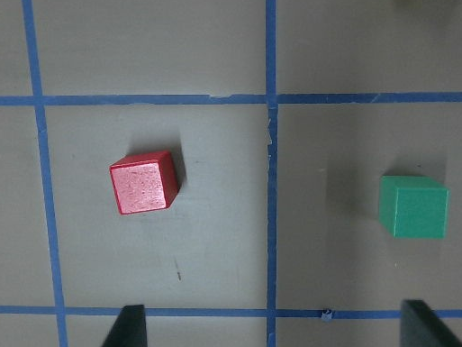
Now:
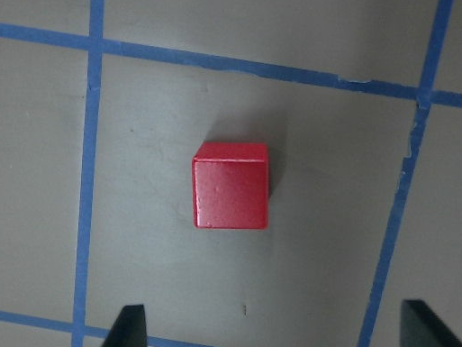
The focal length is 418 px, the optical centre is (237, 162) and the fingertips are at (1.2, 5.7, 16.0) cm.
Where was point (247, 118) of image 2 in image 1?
[152, 135]
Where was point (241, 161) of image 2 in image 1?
[142, 162]
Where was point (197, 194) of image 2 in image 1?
[117, 190]
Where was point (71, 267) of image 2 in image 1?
[47, 263]
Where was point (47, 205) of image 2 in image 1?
[22, 219]
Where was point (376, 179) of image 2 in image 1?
[252, 163]
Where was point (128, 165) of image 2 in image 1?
[75, 181]
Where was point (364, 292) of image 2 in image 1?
[262, 248]
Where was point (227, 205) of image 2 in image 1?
[139, 195]
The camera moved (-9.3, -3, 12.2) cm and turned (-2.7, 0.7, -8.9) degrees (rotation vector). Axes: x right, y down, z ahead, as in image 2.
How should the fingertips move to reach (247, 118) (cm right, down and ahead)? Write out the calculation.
In image 1: (152, 135)
Lens distortion: small
With the camera's turn undone = (152, 135) rotated by (2.7, -0.7, 8.9) degrees = (153, 102)
Shift in x = 153 − 247 = -94 px
Pixels from centre = 153 − 237 = -84 px
Depth = (focal length × move right − pixels from centre × move ahead) / shift = (418 × (-9.3) − (-84) × 12.2) / (-94) = (-3887.4 − (-1024.8)) / (-94) = -2862.6 / (-94) = 30.5 cm
Right of the camera = (x − centre x) × depth / focal length = (247 − 237) × 30.5 / 418 = 0.7 cm
Down from the camera = (y − centre y) × depth / focal length = (118 − 162) × 30.5 / 418 = -3.2 cm
Offset = (right, down, depth) − fingertips = (0.7, -3.2, 30.5) − (1.2, 5.7, 16.0) = (-0.5, -8.9, 14.5) cm
Between the fingers? no
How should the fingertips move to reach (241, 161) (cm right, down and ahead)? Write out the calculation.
In image 1: (142, 162)
Lens distortion: small
With the camera's turn undone = (142, 162) rotated by (2.7, -0.7, 8.9) degrees = (139, 127)
Shift in x = 139 − 241 = -102 px
Pixels from centre = 139 − 237 = -98 px
Depth = (focal length × move right − pixels from centre × move ahead) / shift = (418 × (-9.3) − (-98) × 12.2) / (-102) = (-3887.4 − (-1195.6)) / (-102) = -2691.8 / (-102) = 26.4 cm
Right of the camera = (x − centre x) × depth / focal length = (241 − 237) × 26.4 / 418 = 0.3 cm
Down from the camera = (y − centre y) × depth / focal length = (161 − 162) × 26.4 / 418 = -0.1 cm
Offset = (right, down, depth) − fingertips = (0.3, -0.1, 26.4) − (1.2, 5.7, 16.0) = (-0.9, -5.8, 10.4) cm
Between the fingers? no
